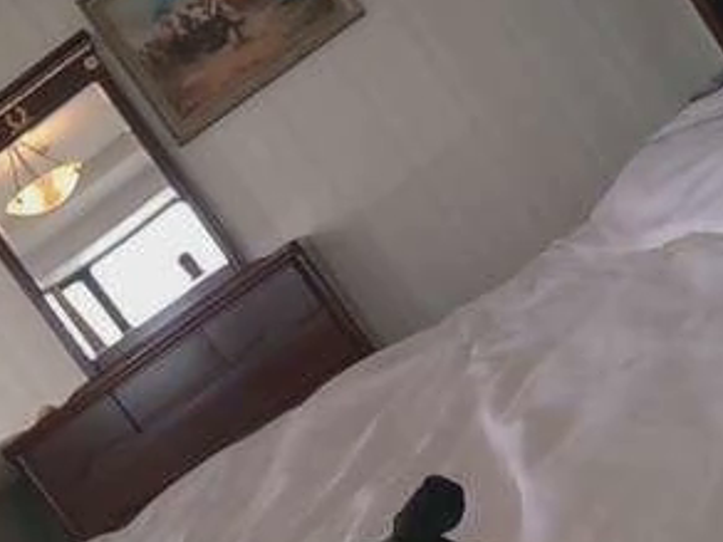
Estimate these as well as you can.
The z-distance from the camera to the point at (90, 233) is 344 centimeters.
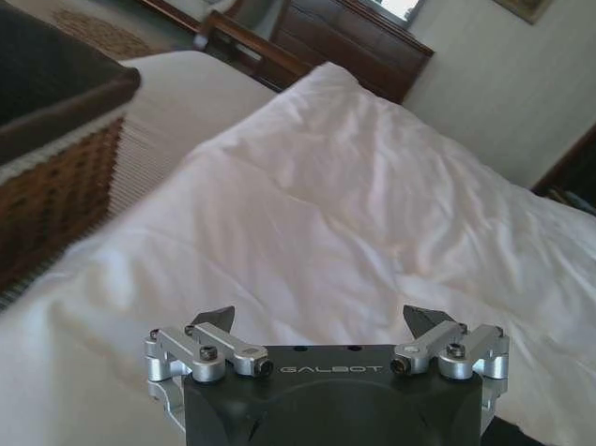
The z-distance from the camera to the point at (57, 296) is 22 centimeters.
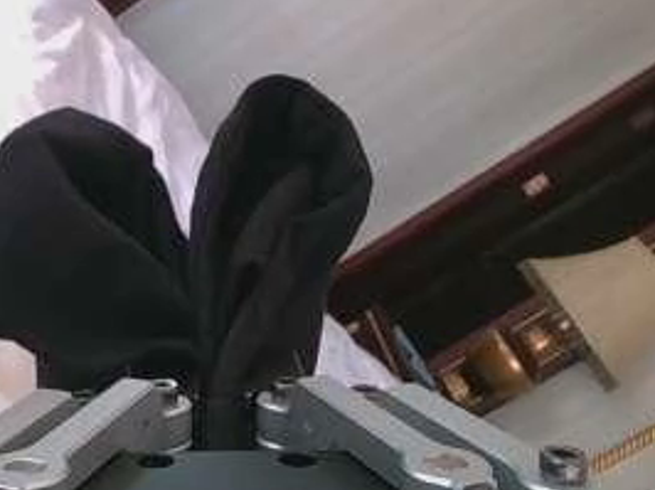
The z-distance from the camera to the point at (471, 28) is 387 centimeters.
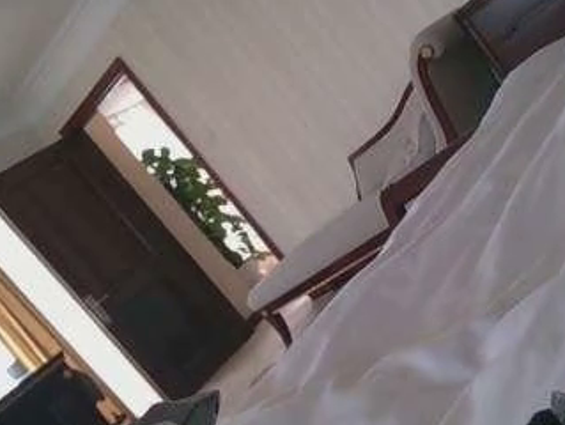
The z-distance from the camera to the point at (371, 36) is 375 centimeters.
